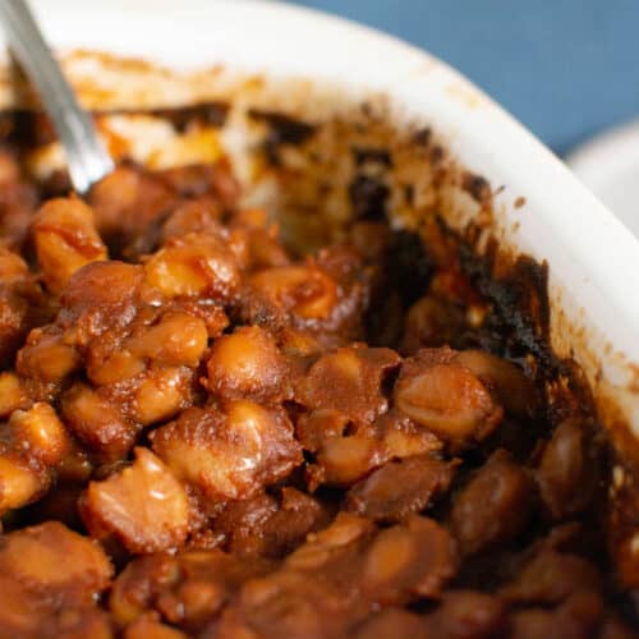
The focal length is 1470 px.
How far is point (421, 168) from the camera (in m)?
0.228
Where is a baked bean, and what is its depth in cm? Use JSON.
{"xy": [229, 449], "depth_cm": 18.0}
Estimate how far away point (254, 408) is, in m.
0.183
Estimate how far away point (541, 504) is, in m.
0.174
